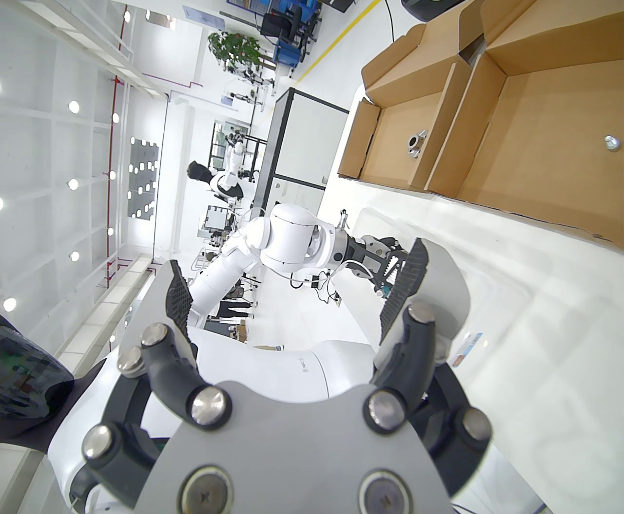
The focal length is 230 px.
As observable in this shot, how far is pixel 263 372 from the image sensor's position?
0.444 m

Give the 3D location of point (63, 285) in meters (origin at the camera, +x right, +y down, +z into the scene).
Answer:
(-4.472, 0.686, 4.333)

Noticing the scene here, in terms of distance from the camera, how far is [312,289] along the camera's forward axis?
270.8 centimetres

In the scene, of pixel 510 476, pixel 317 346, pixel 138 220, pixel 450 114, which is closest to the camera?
pixel 510 476

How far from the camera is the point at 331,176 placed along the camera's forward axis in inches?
34.28

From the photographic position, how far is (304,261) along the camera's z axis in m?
0.394

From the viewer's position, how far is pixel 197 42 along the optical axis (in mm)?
4902

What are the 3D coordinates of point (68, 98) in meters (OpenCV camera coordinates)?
(-3.789, -2.525, 3.615)

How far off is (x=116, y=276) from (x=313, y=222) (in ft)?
23.042

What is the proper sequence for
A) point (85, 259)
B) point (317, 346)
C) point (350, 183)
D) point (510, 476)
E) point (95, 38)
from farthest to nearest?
point (85, 259) → point (95, 38) → point (350, 183) → point (317, 346) → point (510, 476)

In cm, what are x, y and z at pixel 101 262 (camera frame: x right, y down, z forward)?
(-459.7, 29.5, 542.6)

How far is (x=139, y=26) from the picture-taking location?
459.0 cm

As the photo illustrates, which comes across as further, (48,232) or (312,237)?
(48,232)

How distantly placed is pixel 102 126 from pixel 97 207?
1.706 meters

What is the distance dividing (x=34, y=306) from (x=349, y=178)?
18.357 ft

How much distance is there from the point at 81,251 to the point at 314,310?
5129 mm

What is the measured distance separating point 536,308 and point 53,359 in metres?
0.767

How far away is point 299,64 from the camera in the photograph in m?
4.222

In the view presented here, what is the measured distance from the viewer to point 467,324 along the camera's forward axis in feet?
1.100

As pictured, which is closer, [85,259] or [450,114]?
[450,114]

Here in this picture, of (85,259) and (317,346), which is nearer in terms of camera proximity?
(317,346)

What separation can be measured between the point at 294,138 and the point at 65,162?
197.88 inches

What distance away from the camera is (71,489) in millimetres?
254
